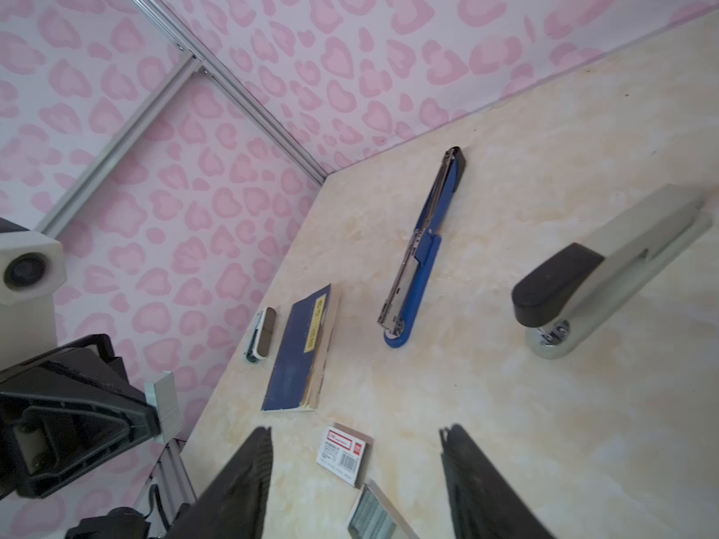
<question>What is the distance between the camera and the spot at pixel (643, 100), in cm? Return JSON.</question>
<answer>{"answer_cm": 32}</answer>
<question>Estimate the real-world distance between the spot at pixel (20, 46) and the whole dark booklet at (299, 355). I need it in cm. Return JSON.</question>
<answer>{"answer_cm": 71}</answer>
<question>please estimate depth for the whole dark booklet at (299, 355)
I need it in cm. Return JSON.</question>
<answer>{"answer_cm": 47}</answer>
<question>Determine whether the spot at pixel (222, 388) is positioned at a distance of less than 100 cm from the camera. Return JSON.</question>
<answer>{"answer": true}</answer>
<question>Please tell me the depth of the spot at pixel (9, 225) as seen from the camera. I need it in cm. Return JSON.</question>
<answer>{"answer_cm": 17}</answer>
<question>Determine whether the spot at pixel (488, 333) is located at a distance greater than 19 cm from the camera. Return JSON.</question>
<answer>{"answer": true}</answer>
